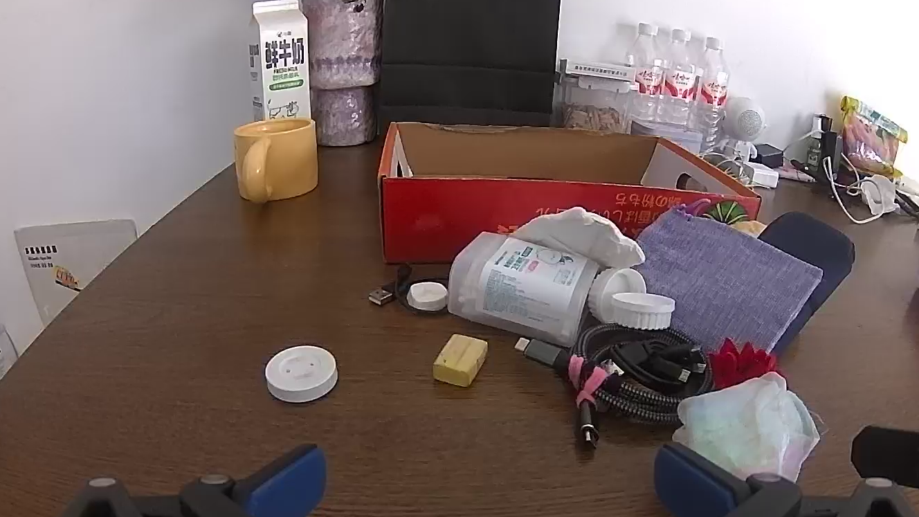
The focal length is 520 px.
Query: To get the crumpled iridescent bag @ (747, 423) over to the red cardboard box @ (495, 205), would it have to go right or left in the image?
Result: left
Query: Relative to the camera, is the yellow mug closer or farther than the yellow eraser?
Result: farther
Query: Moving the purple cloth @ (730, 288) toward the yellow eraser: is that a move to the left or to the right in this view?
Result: left
